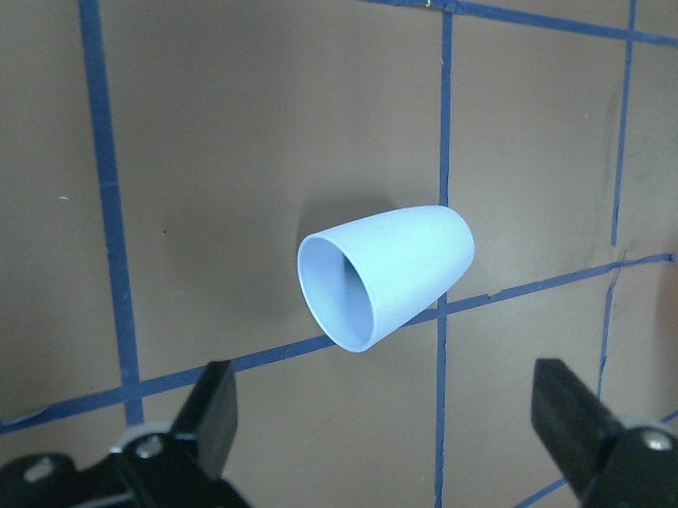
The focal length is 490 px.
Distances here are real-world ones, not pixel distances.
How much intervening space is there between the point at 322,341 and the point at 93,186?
0.526 ft

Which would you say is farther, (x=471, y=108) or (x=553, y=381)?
(x=471, y=108)

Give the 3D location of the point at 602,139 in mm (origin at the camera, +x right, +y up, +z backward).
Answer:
(253, 112, -478)

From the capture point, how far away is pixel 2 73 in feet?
0.669

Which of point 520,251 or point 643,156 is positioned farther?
point 643,156

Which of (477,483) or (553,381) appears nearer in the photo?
(553,381)

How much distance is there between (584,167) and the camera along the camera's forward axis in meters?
0.465

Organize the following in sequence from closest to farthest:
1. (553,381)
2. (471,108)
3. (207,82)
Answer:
(553,381) < (207,82) < (471,108)

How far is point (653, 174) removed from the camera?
1.792ft

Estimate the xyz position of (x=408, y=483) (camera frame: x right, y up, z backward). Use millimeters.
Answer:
(50, -177, -377)

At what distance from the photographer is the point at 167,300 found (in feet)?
0.837

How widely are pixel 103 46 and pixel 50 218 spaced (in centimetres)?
8.3

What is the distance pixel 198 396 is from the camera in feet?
0.380

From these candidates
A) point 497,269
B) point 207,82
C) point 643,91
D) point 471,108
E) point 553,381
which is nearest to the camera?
point 553,381

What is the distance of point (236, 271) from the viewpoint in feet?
0.903

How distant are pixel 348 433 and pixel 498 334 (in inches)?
6.40

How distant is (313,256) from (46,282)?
139 mm

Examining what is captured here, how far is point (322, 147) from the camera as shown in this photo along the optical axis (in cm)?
29.7

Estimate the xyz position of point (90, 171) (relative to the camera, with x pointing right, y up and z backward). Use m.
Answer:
(-0.118, 0.038, -0.228)

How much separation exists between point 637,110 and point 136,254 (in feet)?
1.679

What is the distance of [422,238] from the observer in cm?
28.6

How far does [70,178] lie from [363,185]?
0.168m

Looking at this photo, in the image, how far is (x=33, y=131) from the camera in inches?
8.37
